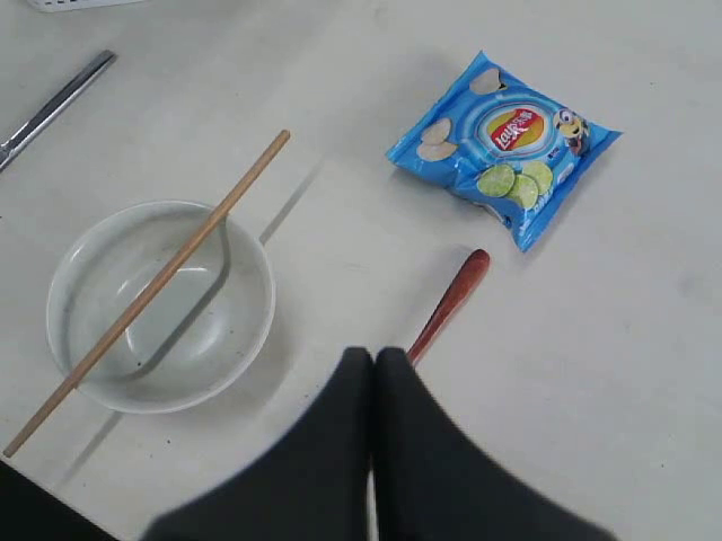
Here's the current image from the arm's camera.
Query: Which is closer to where the photo was taken from, the point at <212, 450> or the point at <280, 471>?
Result: point at <280, 471>
Query: What's the depth to the point at <669, 515>? Answer in centimetres.
Result: 34.6
Query: The point at <343, 503> is less than 2 centimetres from camera, true? (Y/N)
Result: N
Query: what depth is the point at <430, 246> at
Answer in centimetres.
Result: 40.2
Query: Now determine: the point at <545, 38> or the point at <36, 163>, which is farther from the camera?
Result: point at <545, 38>
